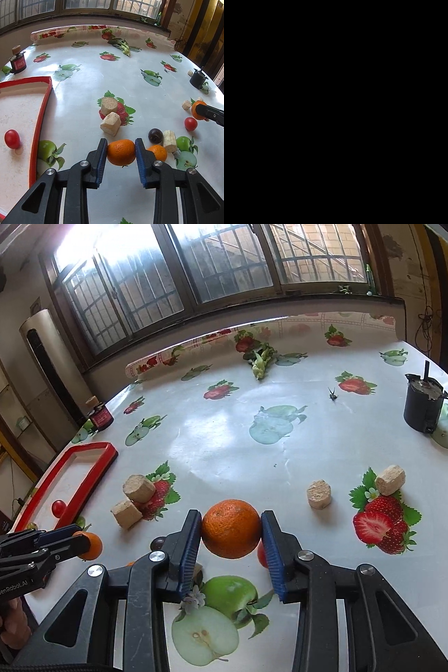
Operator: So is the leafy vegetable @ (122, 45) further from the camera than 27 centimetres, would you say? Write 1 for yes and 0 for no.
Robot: 1
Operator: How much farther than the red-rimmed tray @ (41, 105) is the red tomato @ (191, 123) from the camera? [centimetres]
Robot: 2.8 centimetres
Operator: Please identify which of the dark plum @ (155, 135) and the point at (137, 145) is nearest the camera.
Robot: the point at (137, 145)
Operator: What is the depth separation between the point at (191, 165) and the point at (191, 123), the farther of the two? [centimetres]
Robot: 3.9 centimetres
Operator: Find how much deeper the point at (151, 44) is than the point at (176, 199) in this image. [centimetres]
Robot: 55.9 centimetres
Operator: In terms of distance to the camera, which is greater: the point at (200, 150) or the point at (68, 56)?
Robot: the point at (68, 56)
